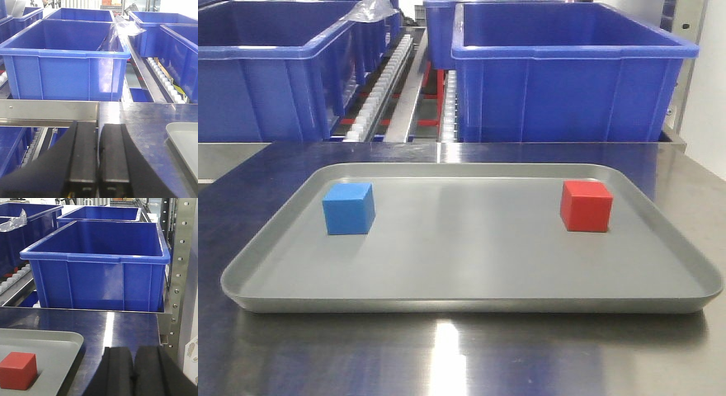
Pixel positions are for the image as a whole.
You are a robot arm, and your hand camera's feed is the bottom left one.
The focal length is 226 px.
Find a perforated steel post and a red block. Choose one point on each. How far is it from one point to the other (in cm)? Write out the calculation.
Perforated steel post: pixel (181, 267), depth ≈ 67.4 cm
Red block: pixel (17, 370), depth ≈ 29.1 cm
Difference across the image ≈ 34.5 cm
Depth difference = 67.4 - 29.1 = 38.3 cm
Distance = √(difference across the image² + depth difference²) = √(34.5² + 38.3²) = 51.5 cm
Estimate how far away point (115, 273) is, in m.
0.545
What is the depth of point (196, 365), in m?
0.849
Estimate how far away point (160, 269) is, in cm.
53.7
